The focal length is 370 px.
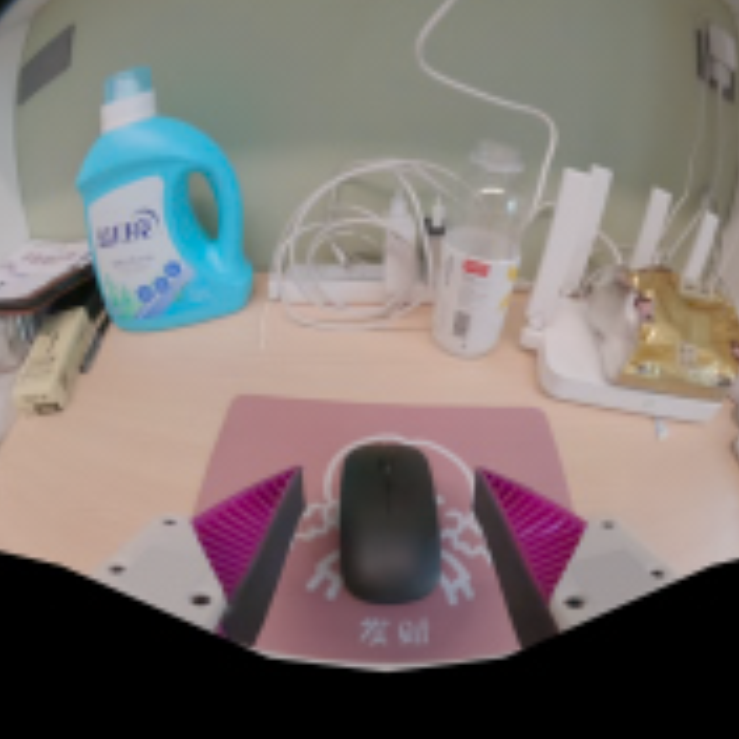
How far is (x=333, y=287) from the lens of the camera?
0.379 meters

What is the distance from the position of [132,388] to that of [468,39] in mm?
471

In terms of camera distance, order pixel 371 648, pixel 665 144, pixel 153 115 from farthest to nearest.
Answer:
pixel 665 144
pixel 153 115
pixel 371 648

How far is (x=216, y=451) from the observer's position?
10.09 inches

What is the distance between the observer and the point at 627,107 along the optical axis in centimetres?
24.7

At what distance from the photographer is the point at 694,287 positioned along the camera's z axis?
213 millimetres

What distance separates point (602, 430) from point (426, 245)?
235 mm

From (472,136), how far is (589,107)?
5.76 inches

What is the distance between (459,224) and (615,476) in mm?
237

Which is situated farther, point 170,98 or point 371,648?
point 170,98

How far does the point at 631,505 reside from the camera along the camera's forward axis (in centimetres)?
21.4

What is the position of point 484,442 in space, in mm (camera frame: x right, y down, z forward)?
(86, 57, 265)

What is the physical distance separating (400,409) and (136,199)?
0.991 ft

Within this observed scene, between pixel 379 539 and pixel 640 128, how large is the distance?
481 millimetres

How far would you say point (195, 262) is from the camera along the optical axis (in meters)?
0.325

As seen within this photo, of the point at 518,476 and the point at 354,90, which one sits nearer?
the point at 518,476

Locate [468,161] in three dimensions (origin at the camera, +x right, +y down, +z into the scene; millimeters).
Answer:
(102, -216, 331)

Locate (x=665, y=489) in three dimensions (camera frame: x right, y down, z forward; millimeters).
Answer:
(244, 108, 218)

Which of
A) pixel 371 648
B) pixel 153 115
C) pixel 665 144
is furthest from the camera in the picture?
pixel 665 144

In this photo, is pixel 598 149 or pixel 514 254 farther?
pixel 598 149

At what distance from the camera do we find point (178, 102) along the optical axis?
0.951ft

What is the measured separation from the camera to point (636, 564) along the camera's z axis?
69 mm

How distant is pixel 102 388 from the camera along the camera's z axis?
292 millimetres
